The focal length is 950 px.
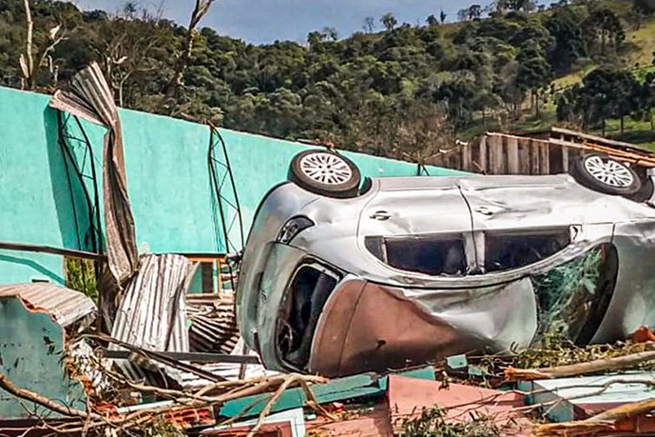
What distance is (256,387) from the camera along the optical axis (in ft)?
19.2

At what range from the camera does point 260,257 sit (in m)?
8.49

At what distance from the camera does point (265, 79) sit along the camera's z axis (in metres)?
49.0

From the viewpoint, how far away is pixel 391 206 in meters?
8.41

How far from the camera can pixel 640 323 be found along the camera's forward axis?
8.95 m

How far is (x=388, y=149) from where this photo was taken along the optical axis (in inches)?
1416

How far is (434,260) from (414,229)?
12.5 inches

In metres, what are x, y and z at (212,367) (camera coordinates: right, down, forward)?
(-1.26, 1.64, 10.36)

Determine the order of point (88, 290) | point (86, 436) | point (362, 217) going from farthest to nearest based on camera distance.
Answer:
point (88, 290) > point (362, 217) > point (86, 436)

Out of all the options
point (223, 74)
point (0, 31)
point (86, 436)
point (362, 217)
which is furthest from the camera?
point (223, 74)

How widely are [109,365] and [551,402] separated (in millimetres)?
3640

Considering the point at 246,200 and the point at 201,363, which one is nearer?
the point at 201,363

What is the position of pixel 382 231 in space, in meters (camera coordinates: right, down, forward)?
(0.47, 0.11, 8.14)

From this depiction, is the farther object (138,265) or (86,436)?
(138,265)

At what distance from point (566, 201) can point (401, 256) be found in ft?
5.90

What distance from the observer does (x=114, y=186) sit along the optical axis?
12.6 meters

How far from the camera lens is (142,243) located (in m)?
13.4

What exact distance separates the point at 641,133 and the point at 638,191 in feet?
137

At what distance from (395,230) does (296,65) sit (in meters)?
44.6

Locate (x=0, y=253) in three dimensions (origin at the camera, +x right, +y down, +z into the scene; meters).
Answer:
(-3.85, 0.41, 11.09)

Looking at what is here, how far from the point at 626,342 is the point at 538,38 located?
6574 centimetres

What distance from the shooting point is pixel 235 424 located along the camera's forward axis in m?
6.14

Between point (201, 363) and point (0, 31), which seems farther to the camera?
point (0, 31)
